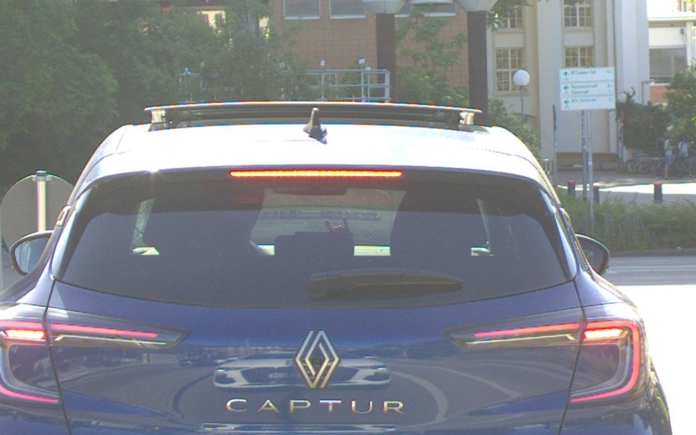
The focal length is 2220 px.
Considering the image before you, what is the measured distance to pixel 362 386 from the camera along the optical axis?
4.84 metres

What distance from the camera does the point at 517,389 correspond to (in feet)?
16.1

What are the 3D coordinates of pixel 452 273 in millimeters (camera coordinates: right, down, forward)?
(235, 124, 5008)

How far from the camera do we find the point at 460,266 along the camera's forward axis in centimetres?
513

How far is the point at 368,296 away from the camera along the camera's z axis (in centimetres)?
492

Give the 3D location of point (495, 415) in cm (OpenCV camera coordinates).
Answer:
(32, 43, 490)

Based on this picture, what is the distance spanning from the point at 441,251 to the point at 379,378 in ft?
1.24

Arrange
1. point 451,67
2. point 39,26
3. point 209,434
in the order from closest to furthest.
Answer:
1. point 209,434
2. point 39,26
3. point 451,67

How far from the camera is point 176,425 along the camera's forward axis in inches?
193

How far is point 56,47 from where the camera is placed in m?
52.7

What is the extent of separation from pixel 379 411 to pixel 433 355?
18cm

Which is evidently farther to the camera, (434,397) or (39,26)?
(39,26)

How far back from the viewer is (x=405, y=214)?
5.03 metres

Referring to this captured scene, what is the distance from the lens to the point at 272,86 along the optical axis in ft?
135

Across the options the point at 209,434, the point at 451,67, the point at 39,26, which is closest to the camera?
the point at 209,434

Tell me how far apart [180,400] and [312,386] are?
300 mm

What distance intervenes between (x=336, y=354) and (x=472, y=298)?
13.0 inches

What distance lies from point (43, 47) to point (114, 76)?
1967 mm

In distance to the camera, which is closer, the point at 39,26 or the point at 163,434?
the point at 163,434

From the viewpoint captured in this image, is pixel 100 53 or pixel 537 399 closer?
pixel 537 399

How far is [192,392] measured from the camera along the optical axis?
488cm

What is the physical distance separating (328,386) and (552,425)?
1.70 feet

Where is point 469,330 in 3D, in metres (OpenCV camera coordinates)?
(0.27, 0.25, 4.93)
